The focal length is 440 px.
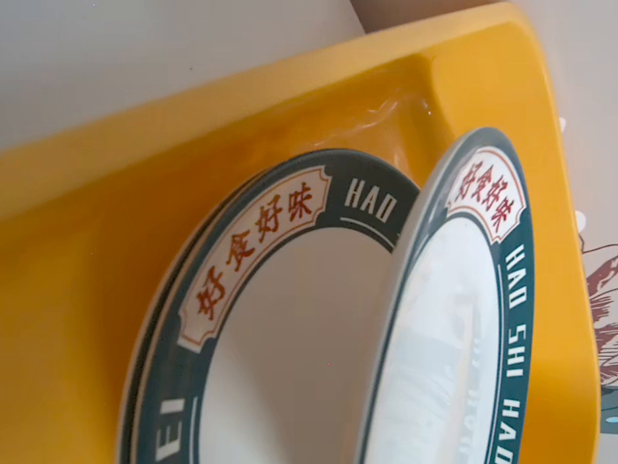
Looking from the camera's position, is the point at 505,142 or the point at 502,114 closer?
the point at 505,142

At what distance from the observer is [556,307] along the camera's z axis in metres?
0.26

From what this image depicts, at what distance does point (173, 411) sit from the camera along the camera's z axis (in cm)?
11.6

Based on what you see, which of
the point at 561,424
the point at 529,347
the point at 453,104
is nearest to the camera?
the point at 529,347

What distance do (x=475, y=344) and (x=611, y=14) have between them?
152mm

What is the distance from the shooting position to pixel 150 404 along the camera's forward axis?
0.11 metres

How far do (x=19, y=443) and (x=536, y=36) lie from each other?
0.816ft

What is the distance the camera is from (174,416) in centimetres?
11.6

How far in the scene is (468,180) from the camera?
0.464 feet

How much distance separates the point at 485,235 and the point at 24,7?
0.16 metres

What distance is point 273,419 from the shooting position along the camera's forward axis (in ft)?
0.50

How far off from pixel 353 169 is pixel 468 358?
3.31 inches

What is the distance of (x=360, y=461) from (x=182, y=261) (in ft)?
0.22

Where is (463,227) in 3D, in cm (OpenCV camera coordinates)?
(5.3, -0.1, 15.0)

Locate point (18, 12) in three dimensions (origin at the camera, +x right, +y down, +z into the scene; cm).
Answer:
(-7.6, -5.3, 12.5)

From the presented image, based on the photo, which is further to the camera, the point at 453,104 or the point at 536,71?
the point at 453,104

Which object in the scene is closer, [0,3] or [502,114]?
[0,3]

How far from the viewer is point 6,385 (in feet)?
0.38

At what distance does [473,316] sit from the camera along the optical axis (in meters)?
0.17

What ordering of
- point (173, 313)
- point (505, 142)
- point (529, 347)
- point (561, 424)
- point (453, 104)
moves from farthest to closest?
point (561, 424) > point (453, 104) > point (529, 347) > point (505, 142) > point (173, 313)

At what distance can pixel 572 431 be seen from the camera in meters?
0.26

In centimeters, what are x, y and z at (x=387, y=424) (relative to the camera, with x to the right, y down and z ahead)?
(2.2, 5.1, 12.1)
